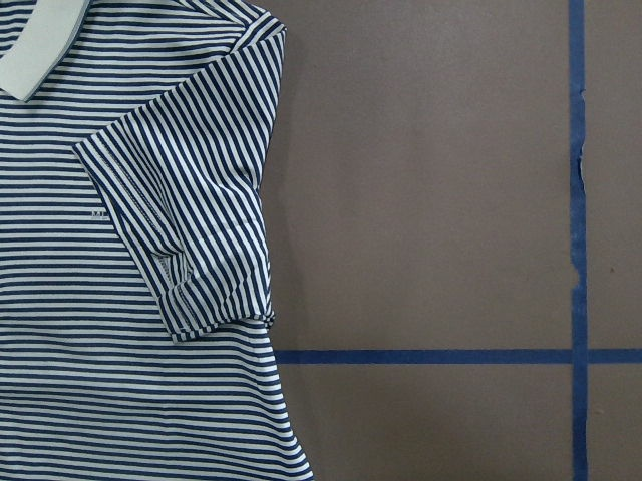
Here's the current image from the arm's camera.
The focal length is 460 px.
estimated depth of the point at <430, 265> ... 31.8 cm
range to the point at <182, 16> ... 32.8 cm
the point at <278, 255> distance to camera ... 32.6 cm
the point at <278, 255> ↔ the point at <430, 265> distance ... 10.6 cm
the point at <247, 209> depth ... 31.2 cm
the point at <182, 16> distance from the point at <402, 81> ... 16.2 cm
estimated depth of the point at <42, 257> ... 33.0 cm
